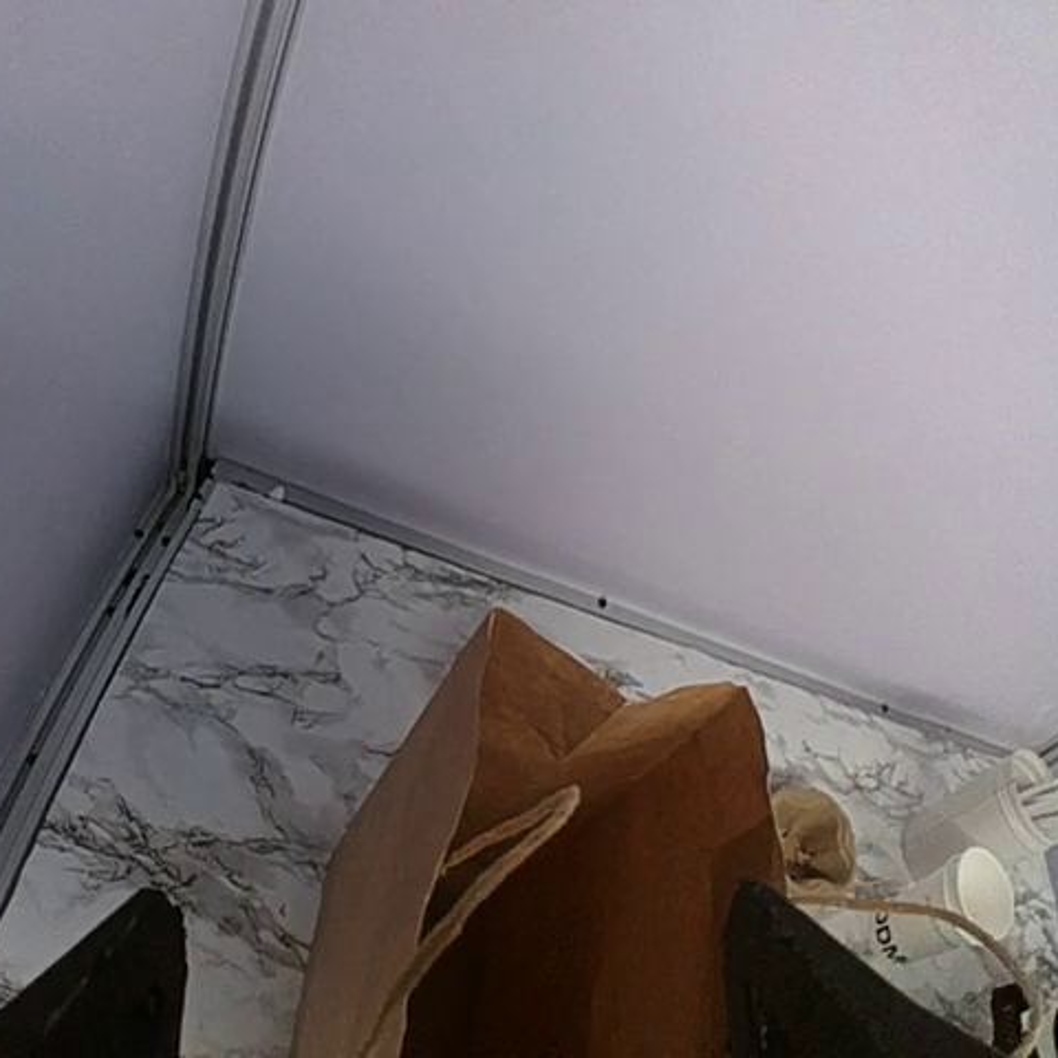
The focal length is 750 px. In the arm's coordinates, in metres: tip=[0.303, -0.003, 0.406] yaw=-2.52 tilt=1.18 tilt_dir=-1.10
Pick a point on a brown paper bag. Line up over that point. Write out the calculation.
Brown paper bag: pixel (587, 957)
Where the gripper would land: (237, 1041)
Error right in the image ≈ 0.152 m
Error up in the image ≈ 0.040 m
Image right, in the arm's axes = (cos(yaw), sin(yaw)) = (cos(-2.52), sin(-2.52)) = (-0.813, -0.582)
Image up, in the arm's axes = (-sin(yaw), cos(yaw)) = (0.582, -0.813)
Move = error right × image right + error up × image up = 0.152 × (-0.813, -0.582) + 0.040 × (0.582, -0.813) = (-0.100, -0.121) m
Target = tip + move = (0.303, -0.003) + (-0.100, -0.121) = (0.203, -0.124) m
Length of the move = √((-0.100)² + (-0.121)²) = 0.157 m
Lined up already (within 0.02 m)? 0.157 ≥ 0.02, so no
